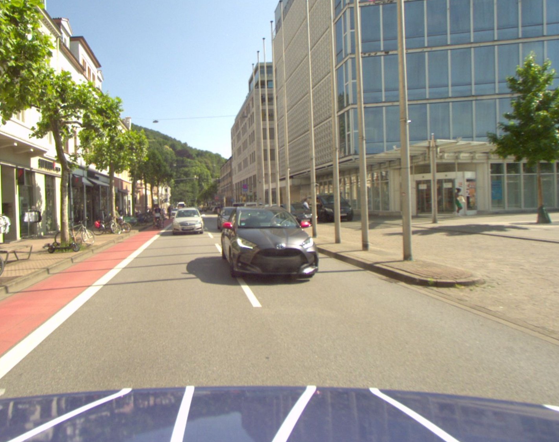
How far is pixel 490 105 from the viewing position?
33.2m

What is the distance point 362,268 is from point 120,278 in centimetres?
572

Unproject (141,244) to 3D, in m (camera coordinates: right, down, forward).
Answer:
(-6.42, 1.10, 15.58)

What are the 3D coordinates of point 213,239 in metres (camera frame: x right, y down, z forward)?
(-3.34, 0.92, 17.17)

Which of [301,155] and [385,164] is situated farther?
[301,155]

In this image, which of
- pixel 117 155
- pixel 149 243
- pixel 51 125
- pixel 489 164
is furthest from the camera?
pixel 489 164

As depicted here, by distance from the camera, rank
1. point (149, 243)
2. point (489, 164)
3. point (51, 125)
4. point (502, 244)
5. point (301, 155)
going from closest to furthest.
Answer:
point (51, 125) < point (502, 244) < point (149, 243) < point (489, 164) < point (301, 155)

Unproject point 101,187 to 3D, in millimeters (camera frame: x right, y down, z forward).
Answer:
(-18350, -3369, 33451)

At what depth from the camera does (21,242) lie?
15904 mm

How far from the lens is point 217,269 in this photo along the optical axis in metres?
9.21

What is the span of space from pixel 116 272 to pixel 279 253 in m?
4.42

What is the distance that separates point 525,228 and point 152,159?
23457 mm

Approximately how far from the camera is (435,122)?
109ft

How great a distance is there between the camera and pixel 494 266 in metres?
9.96

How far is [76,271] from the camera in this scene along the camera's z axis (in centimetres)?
893

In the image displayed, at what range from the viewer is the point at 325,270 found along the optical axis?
9.44m

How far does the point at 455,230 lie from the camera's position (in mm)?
17751

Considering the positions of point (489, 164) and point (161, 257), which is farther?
point (489, 164)

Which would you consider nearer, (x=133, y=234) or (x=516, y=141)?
(x=516, y=141)

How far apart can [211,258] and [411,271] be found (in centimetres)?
551

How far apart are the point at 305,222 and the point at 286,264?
1463 centimetres

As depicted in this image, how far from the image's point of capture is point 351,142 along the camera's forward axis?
104ft

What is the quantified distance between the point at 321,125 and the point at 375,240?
25.2m
